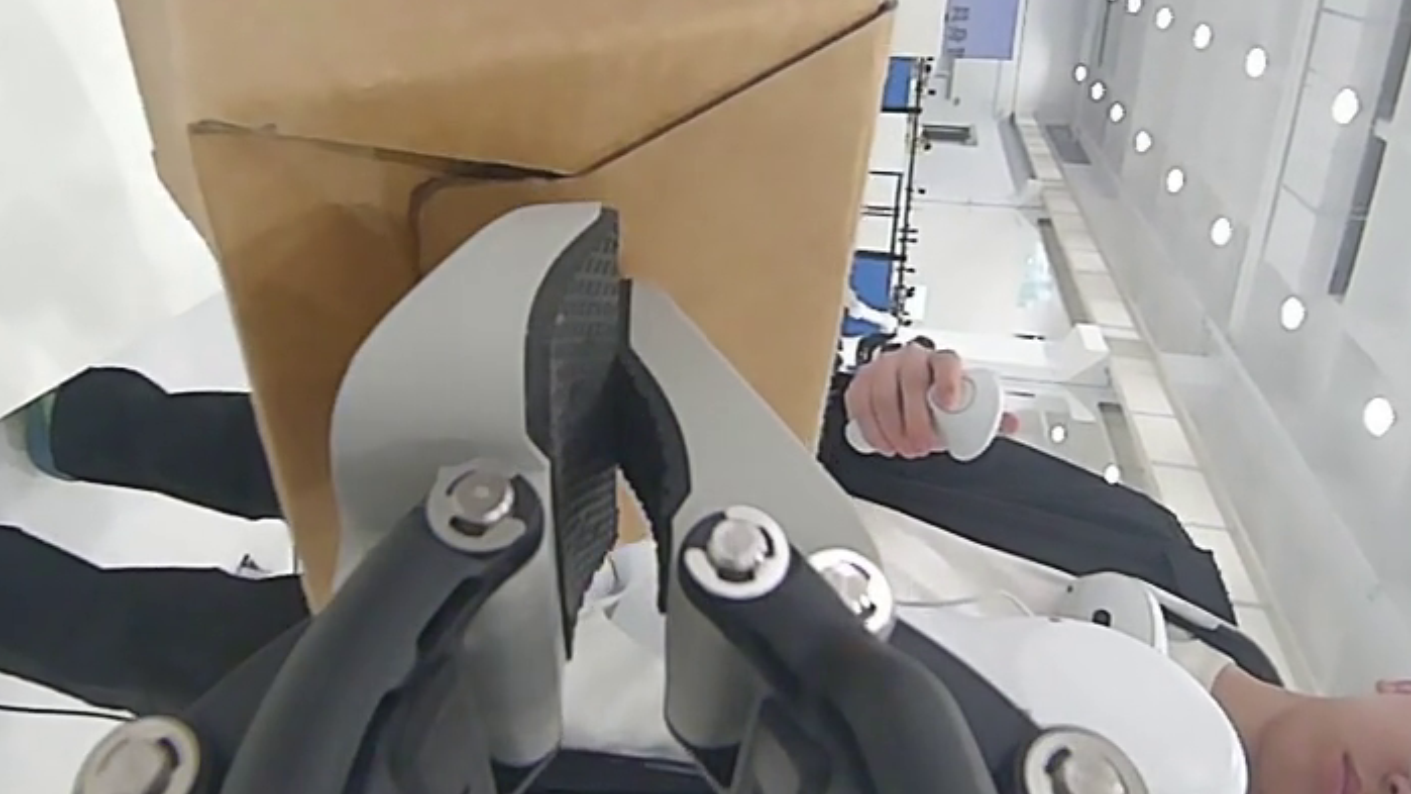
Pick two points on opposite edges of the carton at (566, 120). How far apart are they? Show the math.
Physical size ~ 9.9 cm
Endpoints: (203, 231), (890, 22)
Apparent size = sqrt((890 - 203)**2 + (231 - 22)**2) = 718 px
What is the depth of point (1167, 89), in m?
7.29
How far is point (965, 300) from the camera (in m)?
6.87
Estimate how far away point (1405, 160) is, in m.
5.29
